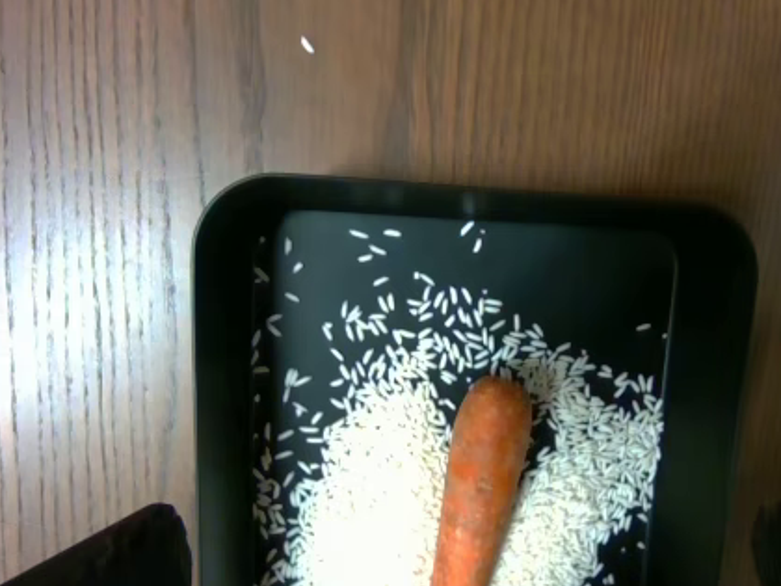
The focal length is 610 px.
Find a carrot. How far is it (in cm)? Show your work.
Location: (489, 439)
Edges: (441, 513), (509, 524)
Size in the image = sqrt((509 - 441)^2 + (524 - 513)^2) = 69 px
Physical size: about 2.6 cm
Distance from the camera = focal length * physical size / size in the image = 610 * 2.6 / 69 = 23.0 cm
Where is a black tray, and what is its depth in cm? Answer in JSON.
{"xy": [672, 270], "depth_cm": 24.5}
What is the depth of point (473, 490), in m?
0.221
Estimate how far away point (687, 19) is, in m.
0.233
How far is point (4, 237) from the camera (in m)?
0.211
